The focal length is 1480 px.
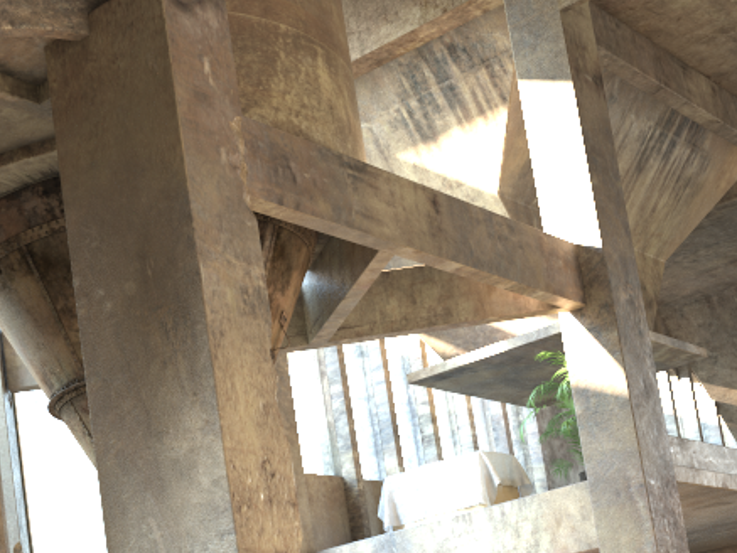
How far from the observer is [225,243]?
931cm

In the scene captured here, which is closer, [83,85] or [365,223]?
[83,85]

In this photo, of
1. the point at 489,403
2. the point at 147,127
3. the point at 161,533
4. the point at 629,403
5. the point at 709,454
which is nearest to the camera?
the point at 161,533

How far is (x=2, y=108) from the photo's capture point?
10.9m

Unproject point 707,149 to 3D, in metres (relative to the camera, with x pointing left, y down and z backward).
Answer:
(-4.58, -1.66, -21.04)

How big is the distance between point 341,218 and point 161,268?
10.1 feet

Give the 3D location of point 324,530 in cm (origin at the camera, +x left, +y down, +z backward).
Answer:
(53, 307, -1790)

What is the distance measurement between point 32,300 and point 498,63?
23.1 ft

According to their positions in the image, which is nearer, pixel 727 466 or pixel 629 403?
pixel 629 403

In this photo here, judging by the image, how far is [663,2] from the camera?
1761 centimetres

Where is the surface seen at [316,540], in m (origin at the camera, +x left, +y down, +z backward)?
(0.62, 3.16, -17.71)

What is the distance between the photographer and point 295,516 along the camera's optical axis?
29.5 ft

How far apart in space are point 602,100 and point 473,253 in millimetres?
3450

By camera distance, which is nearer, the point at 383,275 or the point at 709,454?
the point at 383,275

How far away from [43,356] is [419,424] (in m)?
8.75

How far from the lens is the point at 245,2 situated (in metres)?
12.3

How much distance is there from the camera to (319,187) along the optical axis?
1197cm

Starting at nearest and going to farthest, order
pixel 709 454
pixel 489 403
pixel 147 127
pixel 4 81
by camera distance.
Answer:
pixel 147 127 → pixel 4 81 → pixel 709 454 → pixel 489 403

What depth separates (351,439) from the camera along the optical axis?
18592 mm

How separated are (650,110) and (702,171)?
6.48 feet

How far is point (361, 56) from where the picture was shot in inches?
693

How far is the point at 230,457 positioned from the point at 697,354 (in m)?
12.3

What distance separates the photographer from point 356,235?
40.4ft
